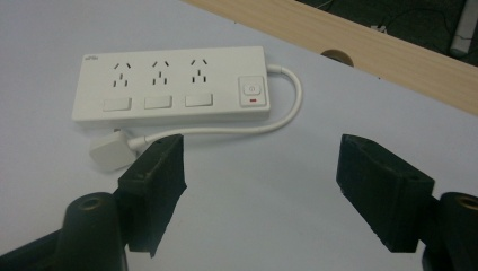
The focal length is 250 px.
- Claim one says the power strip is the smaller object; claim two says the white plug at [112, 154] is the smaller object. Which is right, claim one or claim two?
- claim two
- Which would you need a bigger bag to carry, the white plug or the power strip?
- the power strip
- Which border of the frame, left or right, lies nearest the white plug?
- left
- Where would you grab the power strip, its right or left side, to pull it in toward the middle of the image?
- right
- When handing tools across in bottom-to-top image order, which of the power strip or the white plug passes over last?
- the power strip
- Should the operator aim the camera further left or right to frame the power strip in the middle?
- left
